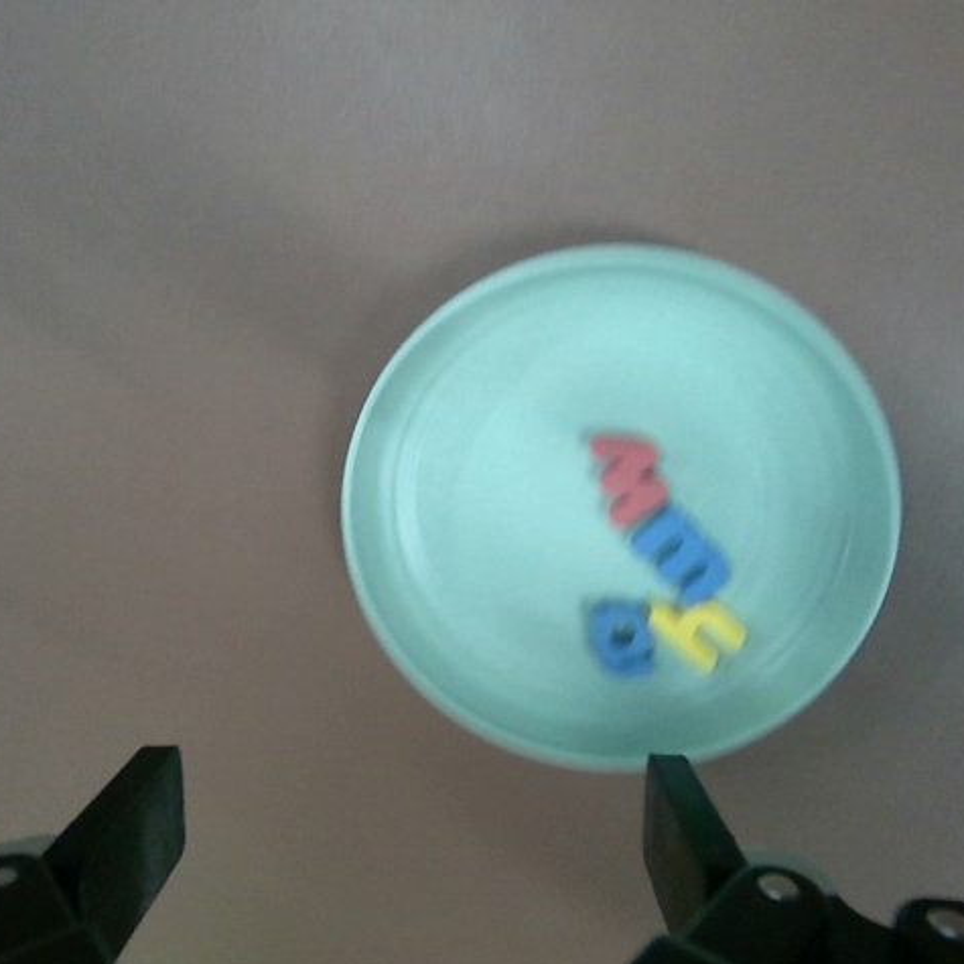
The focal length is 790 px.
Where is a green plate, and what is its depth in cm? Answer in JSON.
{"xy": [484, 542], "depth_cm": 32.1}
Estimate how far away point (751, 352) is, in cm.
27.6
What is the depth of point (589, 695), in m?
0.33
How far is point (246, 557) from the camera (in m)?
0.35
